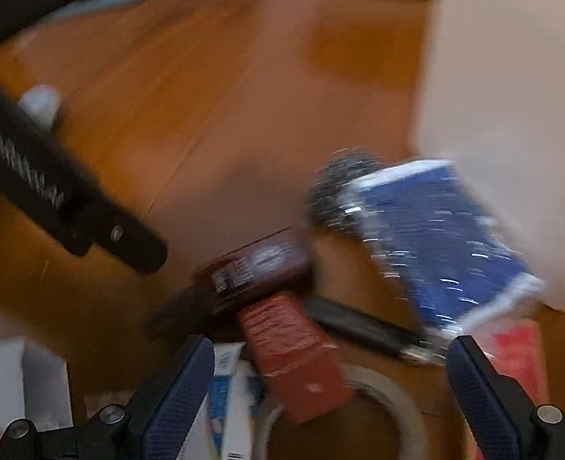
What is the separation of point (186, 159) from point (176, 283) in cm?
11.9

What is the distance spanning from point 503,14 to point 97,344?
32.4 centimetres

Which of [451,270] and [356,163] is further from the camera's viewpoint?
[356,163]

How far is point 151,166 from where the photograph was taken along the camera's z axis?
306 millimetres

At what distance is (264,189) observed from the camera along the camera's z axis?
28.1 centimetres

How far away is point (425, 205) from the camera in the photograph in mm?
205

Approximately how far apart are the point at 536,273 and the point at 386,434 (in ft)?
0.489

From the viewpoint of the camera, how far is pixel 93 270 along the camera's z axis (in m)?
0.250

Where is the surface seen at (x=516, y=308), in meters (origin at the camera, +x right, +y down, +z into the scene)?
(0.133, 0.044, 0.170)

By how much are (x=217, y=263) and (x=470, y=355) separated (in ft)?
0.482

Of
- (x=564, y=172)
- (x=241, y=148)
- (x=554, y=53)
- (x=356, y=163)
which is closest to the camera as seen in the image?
(x=554, y=53)

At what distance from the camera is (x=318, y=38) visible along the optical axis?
42.1 cm

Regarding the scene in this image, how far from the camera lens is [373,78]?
1.181ft

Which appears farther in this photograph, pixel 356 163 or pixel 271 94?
pixel 271 94

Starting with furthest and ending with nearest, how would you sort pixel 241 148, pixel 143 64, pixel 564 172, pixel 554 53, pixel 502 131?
1. pixel 143 64
2. pixel 241 148
3. pixel 502 131
4. pixel 564 172
5. pixel 554 53

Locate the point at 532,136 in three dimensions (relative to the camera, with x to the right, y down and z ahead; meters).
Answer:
(0.140, -0.056, 0.163)

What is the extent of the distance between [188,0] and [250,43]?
0.875 ft

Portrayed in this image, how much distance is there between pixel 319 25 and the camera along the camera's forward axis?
44.4 cm

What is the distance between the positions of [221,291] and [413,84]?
30.5 cm

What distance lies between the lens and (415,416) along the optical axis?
0.542ft

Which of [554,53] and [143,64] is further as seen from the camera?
[143,64]

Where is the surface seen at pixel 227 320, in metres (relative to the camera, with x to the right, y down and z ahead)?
(-0.033, 0.052, 0.204)

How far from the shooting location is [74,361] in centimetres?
21.2
